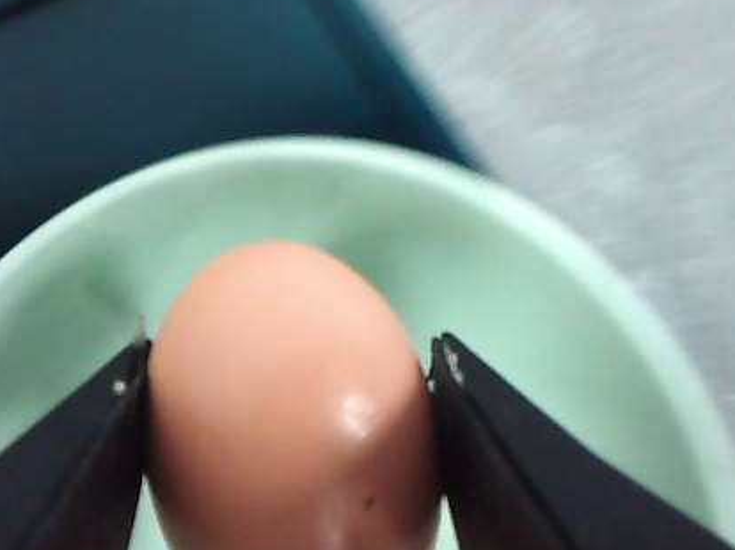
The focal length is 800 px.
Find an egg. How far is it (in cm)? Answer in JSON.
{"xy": [295, 463], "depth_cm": 10.0}
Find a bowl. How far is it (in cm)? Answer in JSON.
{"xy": [467, 259], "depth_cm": 15.0}
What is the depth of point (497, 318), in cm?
15.4
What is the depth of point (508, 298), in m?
0.150
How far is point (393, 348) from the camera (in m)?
0.114
